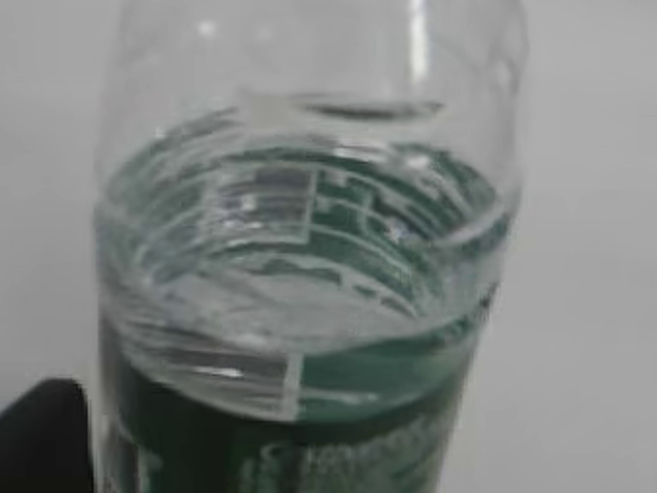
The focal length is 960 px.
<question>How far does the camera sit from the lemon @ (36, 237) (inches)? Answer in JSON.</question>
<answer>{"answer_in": null}</answer>
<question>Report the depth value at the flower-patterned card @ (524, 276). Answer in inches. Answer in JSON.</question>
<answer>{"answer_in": null}</answer>
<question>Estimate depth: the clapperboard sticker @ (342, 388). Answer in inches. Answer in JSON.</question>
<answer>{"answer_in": null}</answer>
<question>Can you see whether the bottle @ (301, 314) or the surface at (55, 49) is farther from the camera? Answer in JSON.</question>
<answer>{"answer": "surface at (55, 49)"}</answer>
